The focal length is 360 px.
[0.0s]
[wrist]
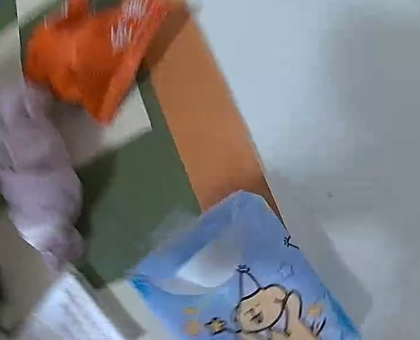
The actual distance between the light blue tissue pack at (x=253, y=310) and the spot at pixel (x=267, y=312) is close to 6 mm.
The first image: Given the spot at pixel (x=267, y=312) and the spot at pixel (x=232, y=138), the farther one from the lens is the spot at pixel (x=232, y=138).
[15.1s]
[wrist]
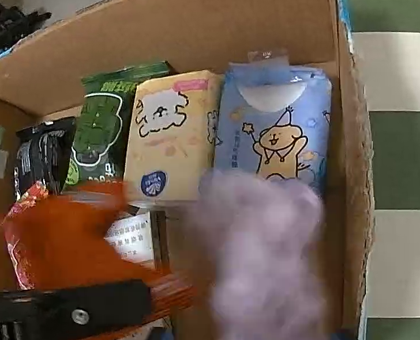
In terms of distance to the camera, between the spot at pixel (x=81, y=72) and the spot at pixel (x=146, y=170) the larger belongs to the spot at pixel (x=81, y=72).
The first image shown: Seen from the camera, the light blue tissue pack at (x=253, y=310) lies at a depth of 135 mm.
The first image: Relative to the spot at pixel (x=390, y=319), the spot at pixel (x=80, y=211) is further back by 39 mm.
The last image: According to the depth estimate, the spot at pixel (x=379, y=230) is 220 mm from the camera.
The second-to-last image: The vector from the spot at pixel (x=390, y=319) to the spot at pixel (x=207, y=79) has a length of 160 mm.
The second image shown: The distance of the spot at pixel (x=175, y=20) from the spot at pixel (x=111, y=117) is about 86 mm.
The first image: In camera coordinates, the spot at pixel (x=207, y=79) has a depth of 194 mm.
